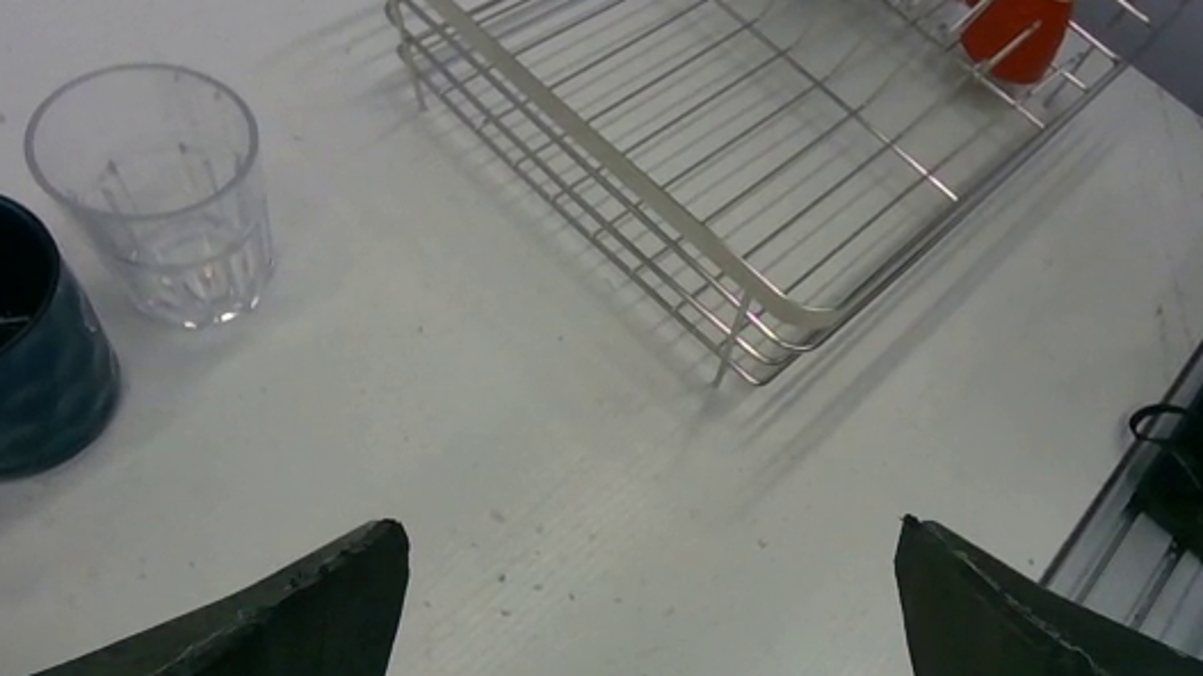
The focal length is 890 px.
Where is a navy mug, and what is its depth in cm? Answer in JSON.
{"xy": [30, 359], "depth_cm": 31.8}
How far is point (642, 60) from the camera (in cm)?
55.9
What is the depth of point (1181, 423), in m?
0.517
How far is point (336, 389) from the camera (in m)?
0.417
